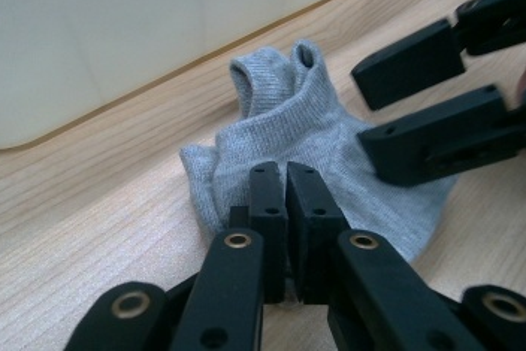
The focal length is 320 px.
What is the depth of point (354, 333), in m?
0.064
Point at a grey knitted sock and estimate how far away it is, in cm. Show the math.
Location: (296, 127)
Edges: (236, 123), (431, 234)
Size in the image = sqrt((431 - 236)^2 + (234 - 123)^2) = 224 px
Actual size: about 7.0 cm
Depth = focal length * actual size / size in the image = 320 * 7.0 / 224 = 10.0 cm
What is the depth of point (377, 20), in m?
0.207
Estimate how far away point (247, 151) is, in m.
0.103
